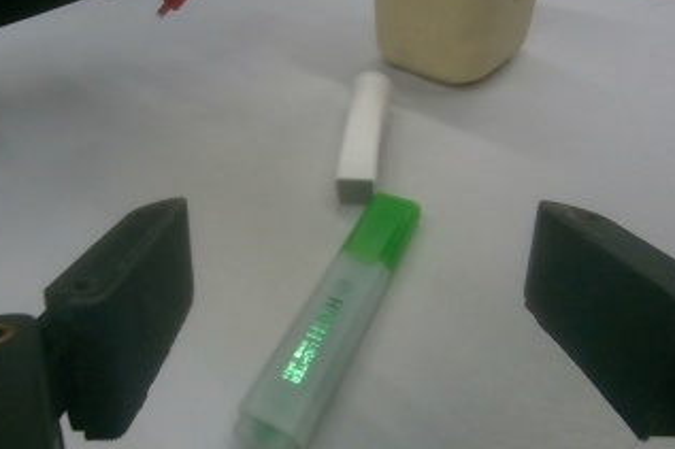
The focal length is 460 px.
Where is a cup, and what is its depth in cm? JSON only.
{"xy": [456, 3], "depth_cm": 26.0}
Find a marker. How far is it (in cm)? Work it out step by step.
Pixel: (363, 135)
Endpoints: (343, 134), (379, 140)
Span in the image = √((379 - 343)² + (140 - 134)²) = 36 px
Real span ≈ 1.9 cm
Distance = focal length × real span / span in the image = 460 × 1.9 / 36 = 24.3 cm
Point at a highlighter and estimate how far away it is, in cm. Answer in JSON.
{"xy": [335, 322], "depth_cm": 16.9}
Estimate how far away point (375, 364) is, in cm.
17.2
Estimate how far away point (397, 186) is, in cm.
24.0
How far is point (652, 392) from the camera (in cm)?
7.0
